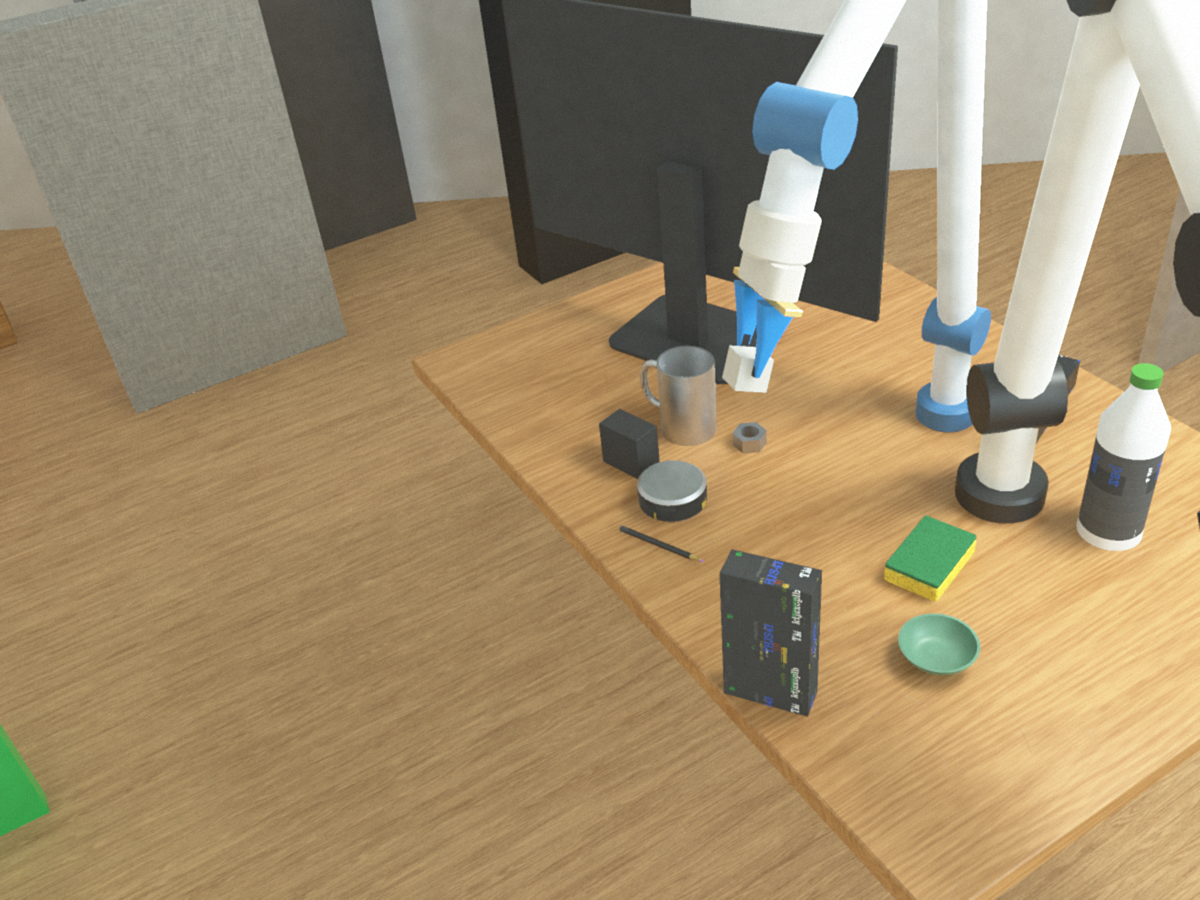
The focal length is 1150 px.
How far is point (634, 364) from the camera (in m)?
1.677
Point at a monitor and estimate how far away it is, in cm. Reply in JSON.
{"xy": [687, 156], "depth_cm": 153.1}
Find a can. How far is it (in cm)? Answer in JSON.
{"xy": [672, 491], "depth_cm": 139.1}
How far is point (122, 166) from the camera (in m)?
2.942
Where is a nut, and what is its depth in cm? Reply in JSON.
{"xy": [749, 437], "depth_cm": 148.4}
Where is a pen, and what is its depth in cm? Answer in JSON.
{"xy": [659, 543], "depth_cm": 136.2}
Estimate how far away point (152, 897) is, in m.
2.067
